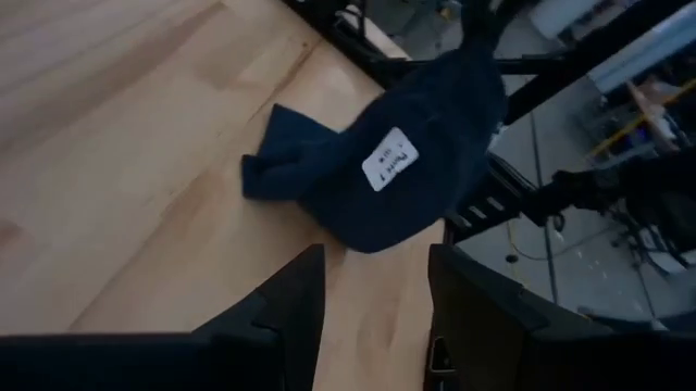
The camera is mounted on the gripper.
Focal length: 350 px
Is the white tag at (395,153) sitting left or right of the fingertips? right
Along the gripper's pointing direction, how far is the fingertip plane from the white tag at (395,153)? about 20.5 cm
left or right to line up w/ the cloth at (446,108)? right
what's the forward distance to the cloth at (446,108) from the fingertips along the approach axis about 19.1 cm
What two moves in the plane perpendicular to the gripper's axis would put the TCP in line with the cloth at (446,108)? right 6.5 cm, up 2.8 cm
